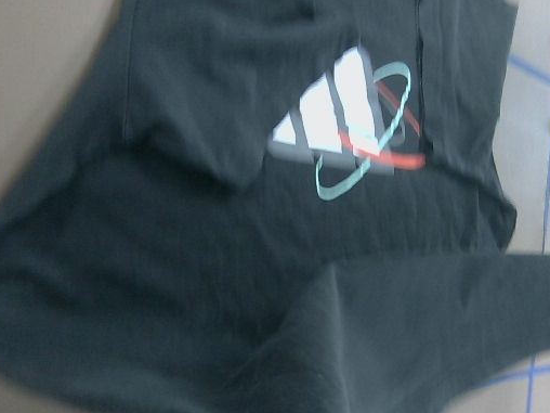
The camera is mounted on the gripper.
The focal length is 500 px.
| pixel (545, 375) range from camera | 27.4 inches |
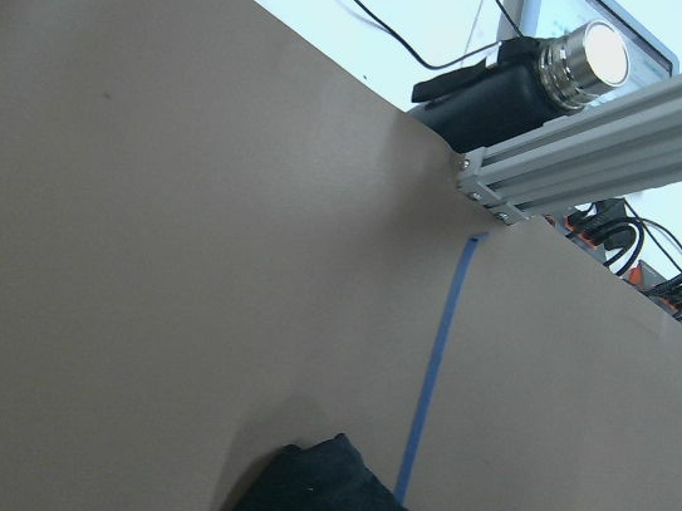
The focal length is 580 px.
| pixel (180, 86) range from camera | 14.0 inches |
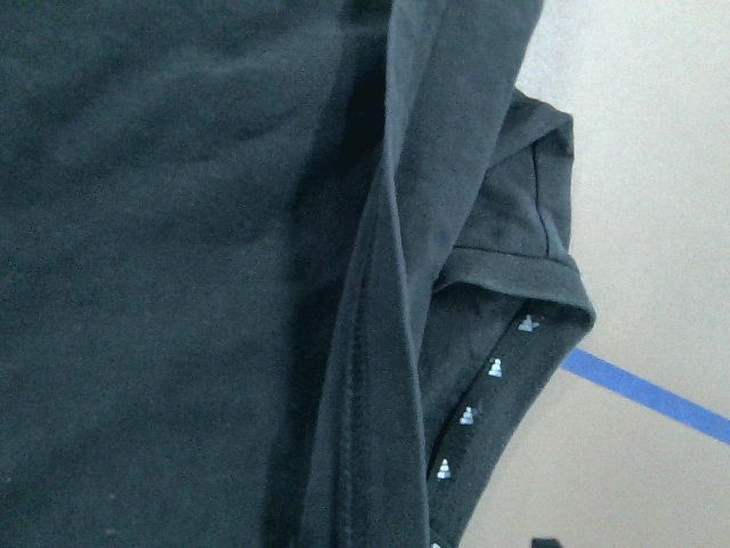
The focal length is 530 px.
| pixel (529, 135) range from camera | 7.4 inches |
